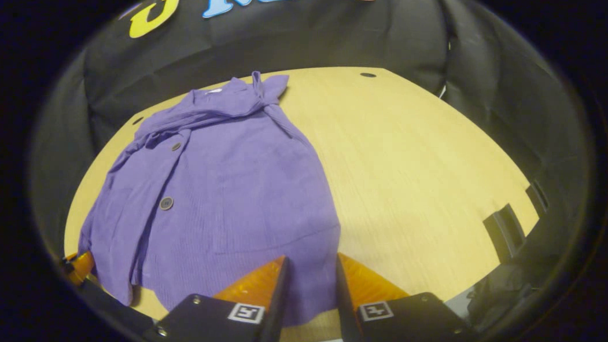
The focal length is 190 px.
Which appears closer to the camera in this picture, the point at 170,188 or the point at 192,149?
the point at 170,188

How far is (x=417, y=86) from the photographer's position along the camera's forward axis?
43.8cm

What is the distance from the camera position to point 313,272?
4.85 inches

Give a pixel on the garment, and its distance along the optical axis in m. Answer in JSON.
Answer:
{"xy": [228, 186], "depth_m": 0.196}

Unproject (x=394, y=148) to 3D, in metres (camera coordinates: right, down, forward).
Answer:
(0.124, -0.036, 0.232)

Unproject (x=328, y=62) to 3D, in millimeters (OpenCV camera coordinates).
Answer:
(86, -458, 580)

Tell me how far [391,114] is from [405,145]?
10.2 centimetres

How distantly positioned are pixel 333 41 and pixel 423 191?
25.40 inches

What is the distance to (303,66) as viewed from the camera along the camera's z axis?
58.4 cm

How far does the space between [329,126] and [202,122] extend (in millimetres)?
223

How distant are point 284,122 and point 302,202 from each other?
0.542ft

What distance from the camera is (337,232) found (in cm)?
14.6

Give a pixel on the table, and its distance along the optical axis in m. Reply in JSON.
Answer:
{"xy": [419, 157], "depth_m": 0.217}

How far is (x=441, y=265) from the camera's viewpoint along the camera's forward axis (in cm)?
11.2

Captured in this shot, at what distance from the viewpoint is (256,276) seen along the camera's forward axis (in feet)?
0.323

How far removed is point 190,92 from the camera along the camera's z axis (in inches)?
17.73

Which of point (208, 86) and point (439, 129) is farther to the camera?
point (208, 86)

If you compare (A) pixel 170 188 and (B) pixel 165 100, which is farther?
(B) pixel 165 100

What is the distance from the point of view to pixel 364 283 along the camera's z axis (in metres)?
0.086

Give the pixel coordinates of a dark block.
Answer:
[503,229]
